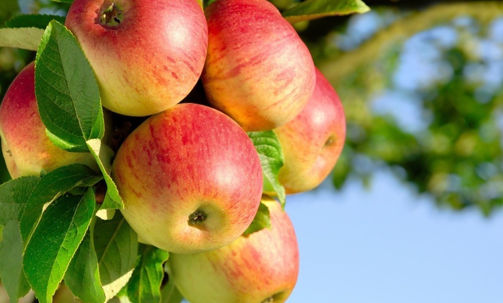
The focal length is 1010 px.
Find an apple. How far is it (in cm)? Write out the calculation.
Position in the image: (189, 179)
Endpoints: (151, 117), (227, 243)
Size in the image = √((227 − 151)² + (243 − 117)²) = 147 px
Physical size ≈ 7.3 cm
Depth = focal length × physical size / size in the image = 1010 × 7.3 / 147 = 50.2 cm
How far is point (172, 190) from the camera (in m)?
0.486
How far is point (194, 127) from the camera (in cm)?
50.0
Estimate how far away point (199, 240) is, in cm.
51.0
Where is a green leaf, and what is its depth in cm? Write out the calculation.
Position in the image: (67, 91)
Endpoints: (51, 21), (80, 151)
Size in the image = √((80 − 51)² + (151 − 21)²) = 133 px
Physical size ≈ 6.5 cm
Depth = focal length × physical size / size in the image = 1010 × 6.5 / 133 = 49.4 cm
